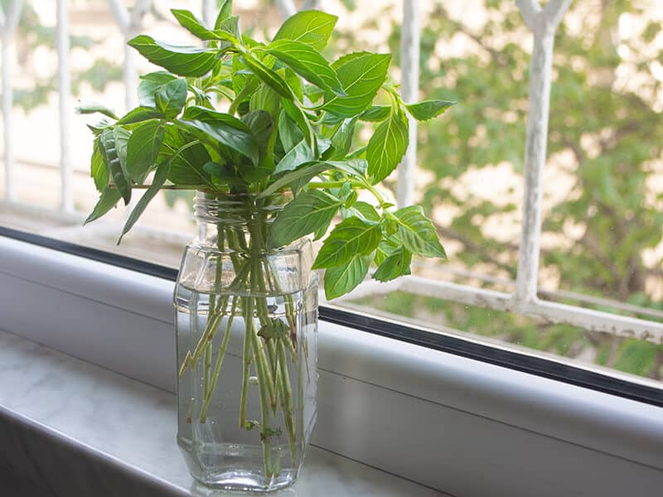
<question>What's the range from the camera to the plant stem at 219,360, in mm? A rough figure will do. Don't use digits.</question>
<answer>Seven hundred nine millimetres</answer>
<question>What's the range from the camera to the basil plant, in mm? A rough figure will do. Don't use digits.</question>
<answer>Six hundred forty-four millimetres</answer>
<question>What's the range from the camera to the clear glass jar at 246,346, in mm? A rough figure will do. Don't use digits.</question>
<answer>Six hundred eighty-seven millimetres</answer>
